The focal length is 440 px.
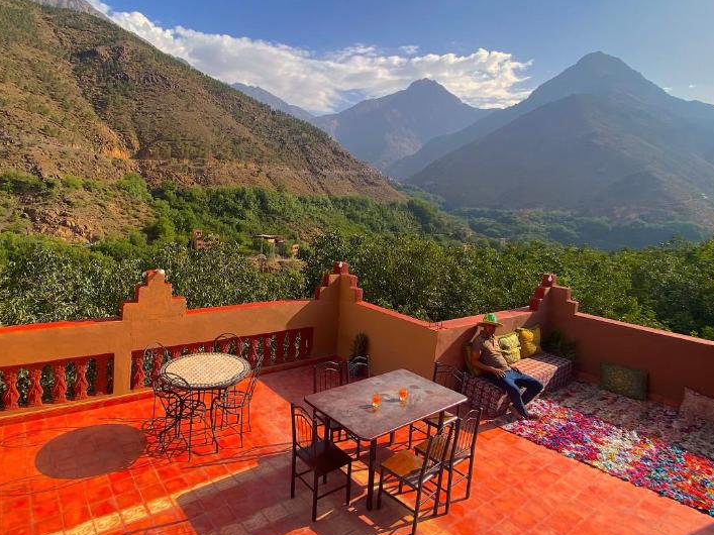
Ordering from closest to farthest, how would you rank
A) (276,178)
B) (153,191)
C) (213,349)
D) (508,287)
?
(213,349)
(508,287)
(153,191)
(276,178)

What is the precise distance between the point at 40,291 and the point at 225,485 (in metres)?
16.7

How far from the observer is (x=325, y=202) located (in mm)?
72610

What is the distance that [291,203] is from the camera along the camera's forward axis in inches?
2577

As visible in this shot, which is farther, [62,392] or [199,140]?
[199,140]

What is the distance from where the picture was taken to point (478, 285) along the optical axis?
1484 cm

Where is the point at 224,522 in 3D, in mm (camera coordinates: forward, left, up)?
(3465, 1047, -1967)

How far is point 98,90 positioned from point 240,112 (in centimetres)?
2330

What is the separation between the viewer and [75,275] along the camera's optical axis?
19.7 metres

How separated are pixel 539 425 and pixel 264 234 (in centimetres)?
5469

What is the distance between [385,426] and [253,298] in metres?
17.2

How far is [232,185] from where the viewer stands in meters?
60.5

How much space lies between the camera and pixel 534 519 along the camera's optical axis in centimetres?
401

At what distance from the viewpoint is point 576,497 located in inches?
173

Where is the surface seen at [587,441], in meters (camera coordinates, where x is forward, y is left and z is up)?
(5.52, -2.63, -1.99)

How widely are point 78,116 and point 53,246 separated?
28.3 meters

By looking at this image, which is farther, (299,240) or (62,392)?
(299,240)

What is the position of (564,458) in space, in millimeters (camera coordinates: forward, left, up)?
(5063, -2167, -2014)

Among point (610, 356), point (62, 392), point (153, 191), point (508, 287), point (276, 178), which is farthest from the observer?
point (276, 178)

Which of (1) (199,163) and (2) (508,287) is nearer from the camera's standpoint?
(2) (508,287)

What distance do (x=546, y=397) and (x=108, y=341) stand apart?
592 centimetres

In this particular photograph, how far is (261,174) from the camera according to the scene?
65021mm

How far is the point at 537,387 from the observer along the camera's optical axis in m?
5.97
